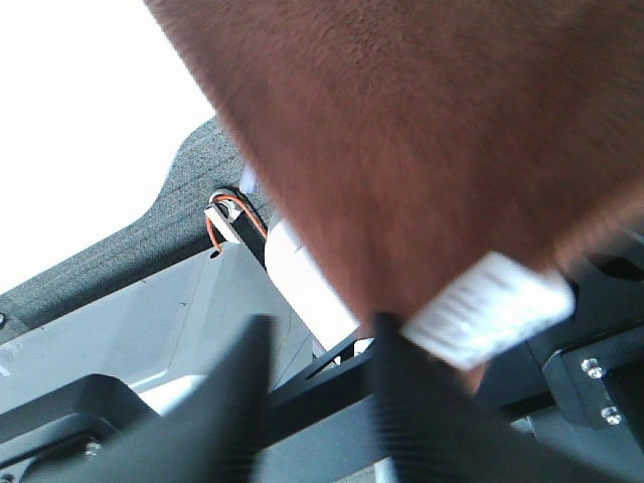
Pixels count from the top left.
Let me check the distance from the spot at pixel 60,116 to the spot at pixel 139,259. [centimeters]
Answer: 105.8
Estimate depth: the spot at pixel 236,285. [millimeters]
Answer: 1003
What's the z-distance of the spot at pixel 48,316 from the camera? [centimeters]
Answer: 131.7
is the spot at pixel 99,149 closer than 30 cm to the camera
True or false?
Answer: True.
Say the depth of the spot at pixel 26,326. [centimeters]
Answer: 133.5
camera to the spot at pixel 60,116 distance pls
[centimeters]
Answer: 21.7
